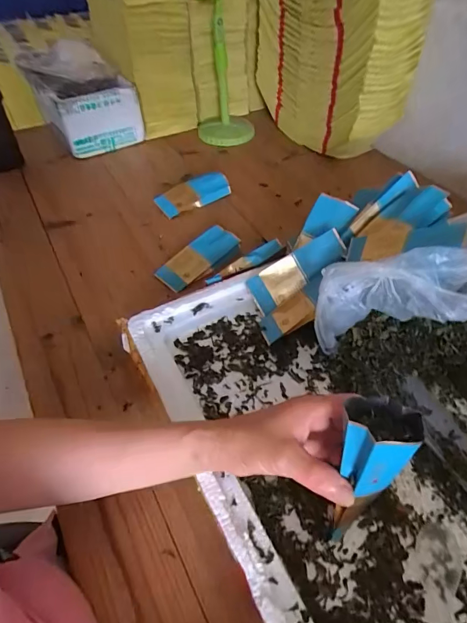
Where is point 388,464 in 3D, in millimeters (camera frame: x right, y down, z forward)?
(105, 104, 255)

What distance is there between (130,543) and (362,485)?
218 mm

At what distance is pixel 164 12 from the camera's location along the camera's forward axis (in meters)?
0.762

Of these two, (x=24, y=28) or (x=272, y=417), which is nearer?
(x=272, y=417)

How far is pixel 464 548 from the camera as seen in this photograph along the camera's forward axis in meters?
0.308

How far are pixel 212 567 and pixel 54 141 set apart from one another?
0.835 metres

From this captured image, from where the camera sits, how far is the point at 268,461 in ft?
0.942

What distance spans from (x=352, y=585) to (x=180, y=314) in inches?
12.62

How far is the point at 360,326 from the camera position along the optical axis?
428 millimetres

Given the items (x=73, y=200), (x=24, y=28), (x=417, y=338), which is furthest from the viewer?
(x=24, y=28)

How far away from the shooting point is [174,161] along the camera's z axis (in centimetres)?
81.4

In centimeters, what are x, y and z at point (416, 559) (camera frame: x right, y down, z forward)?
(15.1, 20.5, 30.5)

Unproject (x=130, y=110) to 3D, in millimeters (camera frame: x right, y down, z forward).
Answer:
(-197, -390, 819)

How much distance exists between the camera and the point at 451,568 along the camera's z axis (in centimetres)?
29.9

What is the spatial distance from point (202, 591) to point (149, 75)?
2.889 feet

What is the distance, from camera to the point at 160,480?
0.329 meters

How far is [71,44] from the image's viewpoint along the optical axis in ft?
2.554

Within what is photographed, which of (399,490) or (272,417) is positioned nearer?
(272,417)

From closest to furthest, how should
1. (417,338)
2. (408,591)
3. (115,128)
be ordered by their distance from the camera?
(408,591), (417,338), (115,128)

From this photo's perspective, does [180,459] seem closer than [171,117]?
Yes

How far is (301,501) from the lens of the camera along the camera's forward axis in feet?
1.123

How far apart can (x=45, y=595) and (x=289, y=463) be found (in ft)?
0.710

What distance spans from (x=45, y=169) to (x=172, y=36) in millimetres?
345
